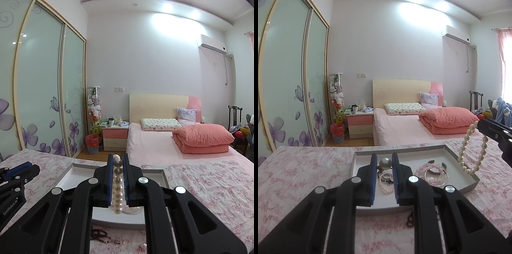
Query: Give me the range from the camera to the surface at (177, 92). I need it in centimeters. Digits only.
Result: 217
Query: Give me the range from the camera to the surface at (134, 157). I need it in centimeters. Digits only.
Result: 113
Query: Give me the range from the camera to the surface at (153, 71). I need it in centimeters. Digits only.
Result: 211
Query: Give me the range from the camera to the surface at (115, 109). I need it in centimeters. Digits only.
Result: 232
